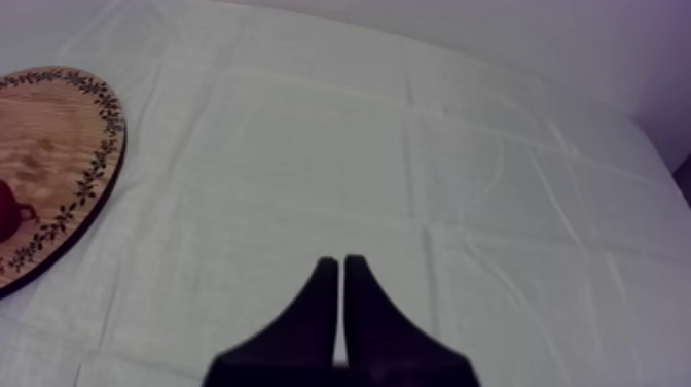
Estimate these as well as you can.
- Which one is more in the foreground, the cloth-covered worktop at pixel (432, 175) or the spot at (511, 294)?
- the spot at (511, 294)
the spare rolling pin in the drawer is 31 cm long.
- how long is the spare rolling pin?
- 31 cm
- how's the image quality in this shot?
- it's a bit soft and dim, with a purplish tint toward the edges.
- what is distance between the wooden board at pixel (57, 144) and the cloth-covered worktop at pixel (432, 175)
I need it in m.
- about 0.387 metres
- Say the depth of the wooden board at pixel (57, 144). I need it in m.
- about 0.315 metres
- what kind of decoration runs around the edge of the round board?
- a dark leafy vine pattern
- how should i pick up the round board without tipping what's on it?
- keep it level and lift slowly
